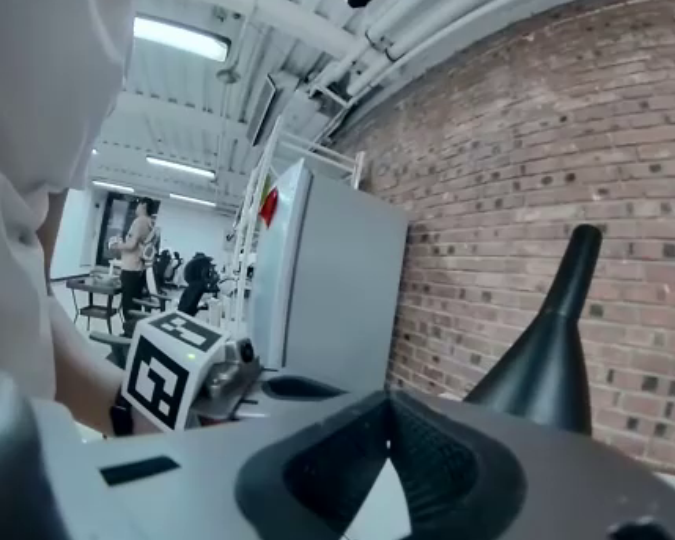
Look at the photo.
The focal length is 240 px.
1. Which of these two is further from the camera: the lamp located at x=538, y=353, pixel x=359, y=216?
pixel x=359, y=216
2. Checking: how far is pixel x=301, y=350 from my camera right now? (in mm) Just the number.
839
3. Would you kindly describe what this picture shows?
It is a wide-angle view from a gripper in an indoor workspace, with a black-and-white marker on a device near someone's arm, a tall grey cabinet-like object, a wall on the right, and another person standing near tables in the background.
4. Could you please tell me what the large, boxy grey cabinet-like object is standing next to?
A brick wall
5. Estimate the camera's range to pixel x=394, y=222. (in mm) Just the number.
1013
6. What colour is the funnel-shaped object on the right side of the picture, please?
The funnel-shaped object is black.
